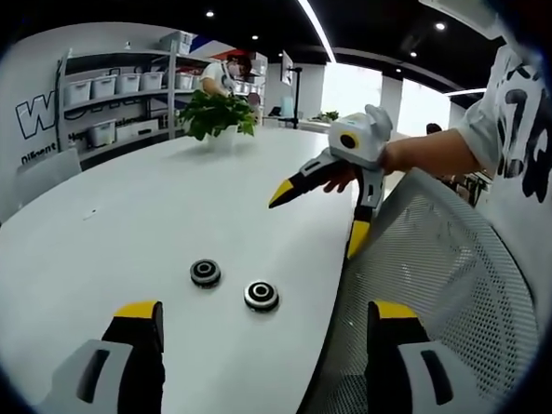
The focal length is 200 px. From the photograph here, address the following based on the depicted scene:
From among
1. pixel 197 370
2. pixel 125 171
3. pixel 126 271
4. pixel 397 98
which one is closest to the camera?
pixel 197 370

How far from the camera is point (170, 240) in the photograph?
1.029ft

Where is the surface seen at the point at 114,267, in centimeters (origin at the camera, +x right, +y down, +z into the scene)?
(-26.5, 9.7, 23.3)

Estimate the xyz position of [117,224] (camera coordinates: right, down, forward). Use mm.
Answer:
(-348, 36, 331)

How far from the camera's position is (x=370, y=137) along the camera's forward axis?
8.18 inches

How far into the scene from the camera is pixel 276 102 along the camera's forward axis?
515.0 cm

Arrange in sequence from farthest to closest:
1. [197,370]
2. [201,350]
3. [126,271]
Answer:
[126,271] → [201,350] → [197,370]

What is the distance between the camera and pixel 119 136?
168.9cm

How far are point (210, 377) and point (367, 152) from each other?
1.027 ft

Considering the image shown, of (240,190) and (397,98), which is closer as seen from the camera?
(240,190)

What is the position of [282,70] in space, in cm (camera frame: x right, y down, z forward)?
(7.2, -140.7, 167.3)

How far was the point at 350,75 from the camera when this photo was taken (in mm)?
4284

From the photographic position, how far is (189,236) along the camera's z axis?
329mm

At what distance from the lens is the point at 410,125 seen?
4.132 metres

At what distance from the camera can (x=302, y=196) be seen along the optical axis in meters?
0.509

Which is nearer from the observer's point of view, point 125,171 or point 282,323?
point 282,323

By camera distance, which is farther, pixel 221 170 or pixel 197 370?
pixel 221 170

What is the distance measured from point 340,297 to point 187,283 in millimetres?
228

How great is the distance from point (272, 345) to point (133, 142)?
296.6cm

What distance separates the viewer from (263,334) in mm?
191

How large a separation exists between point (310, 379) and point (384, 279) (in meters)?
0.163

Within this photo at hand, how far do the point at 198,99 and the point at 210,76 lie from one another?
0.774 meters

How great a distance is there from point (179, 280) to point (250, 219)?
195 mm
